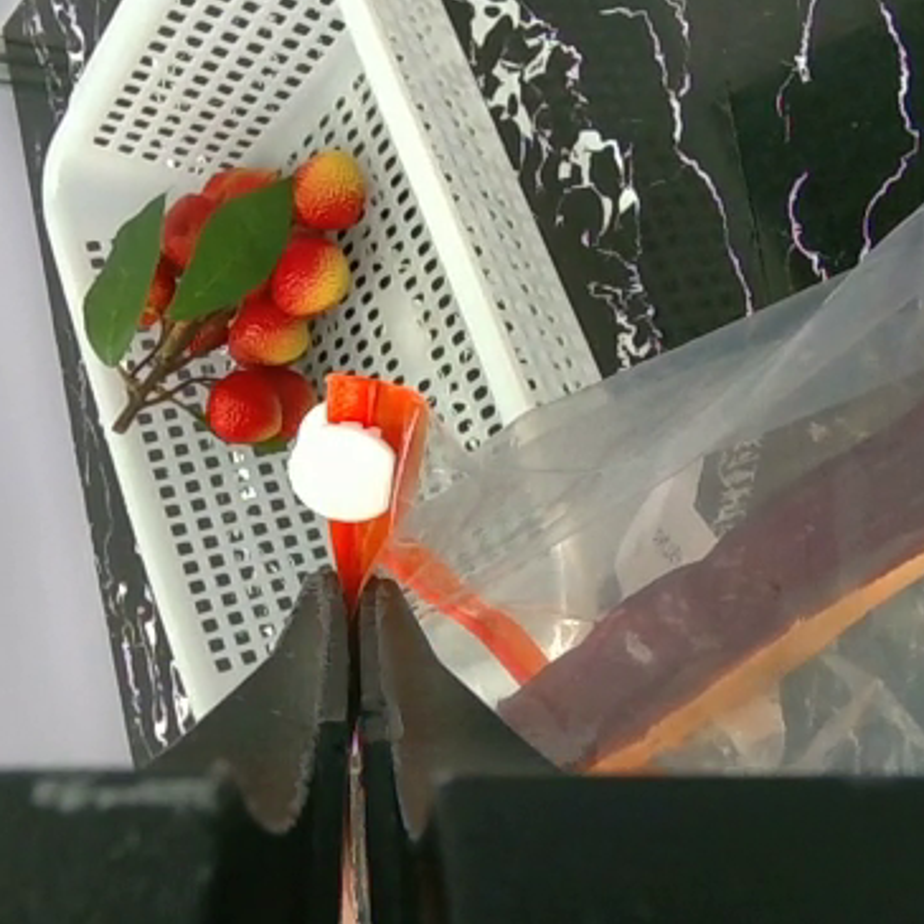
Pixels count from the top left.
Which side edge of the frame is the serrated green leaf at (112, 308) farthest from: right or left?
Right
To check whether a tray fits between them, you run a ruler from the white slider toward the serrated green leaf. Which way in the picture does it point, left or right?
Left
